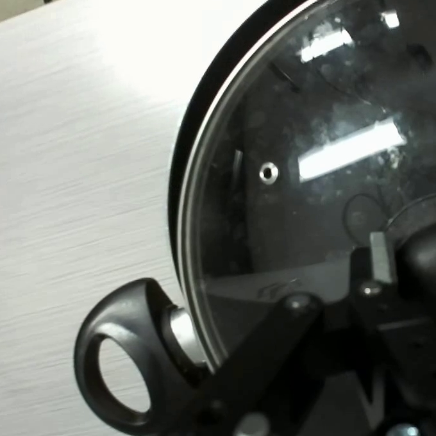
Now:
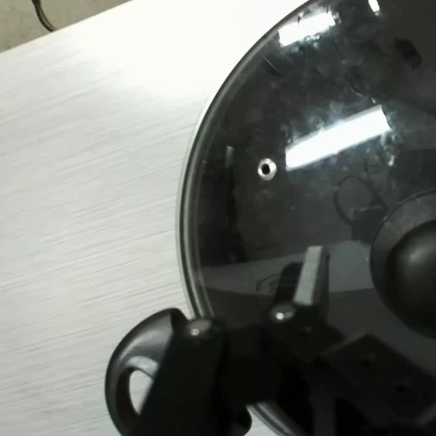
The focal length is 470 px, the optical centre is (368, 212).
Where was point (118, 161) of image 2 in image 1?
[91, 138]
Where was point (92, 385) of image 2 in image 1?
[59, 364]
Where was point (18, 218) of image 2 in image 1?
out of view
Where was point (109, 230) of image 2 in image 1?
[81, 207]
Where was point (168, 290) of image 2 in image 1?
[137, 269]
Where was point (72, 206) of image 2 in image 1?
[45, 181]
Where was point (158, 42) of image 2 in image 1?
[134, 20]
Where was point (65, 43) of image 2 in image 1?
[44, 20]
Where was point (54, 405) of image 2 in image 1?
[20, 384]
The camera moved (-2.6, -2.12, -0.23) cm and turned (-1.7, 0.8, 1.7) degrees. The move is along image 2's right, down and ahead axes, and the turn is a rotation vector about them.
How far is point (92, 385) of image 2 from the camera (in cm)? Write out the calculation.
Same point in image 1: (59, 364)
Lens distortion: small
Without the rotation = (59, 364) rotated by (1.7, -0.8, -1.7) degrees = (57, 359)
Shift in x = 57 - 92 = -35 px
Pixels from centre = 57 - 368 = -311 px
Depth = (focal length · move right - pixels from centre · move ahead) / shift = (470 · (-2.6) - (-311) · (-0.23)) / (-35) = (-1222 - 71.53) / (-35) = -1293.53 / (-35) = 37.0 cm
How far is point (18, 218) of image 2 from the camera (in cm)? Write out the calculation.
Same point in image 1: out of view, so can't triangulate
Estimated depth ≈ 35.1 cm
